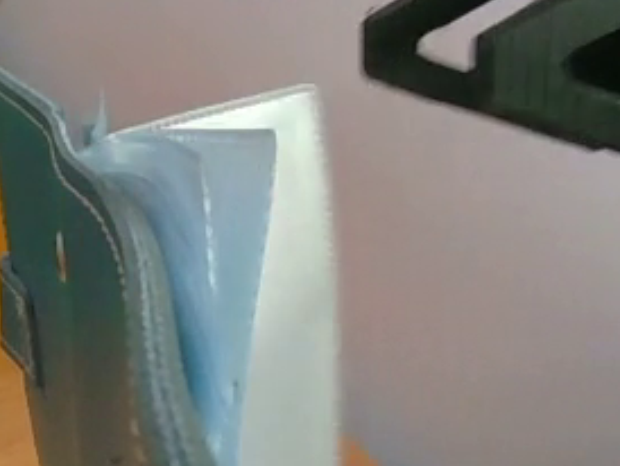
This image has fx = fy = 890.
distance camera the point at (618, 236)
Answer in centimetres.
70 centimetres

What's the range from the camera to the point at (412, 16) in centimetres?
23 centimetres

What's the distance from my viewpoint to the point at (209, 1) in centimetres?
79 centimetres

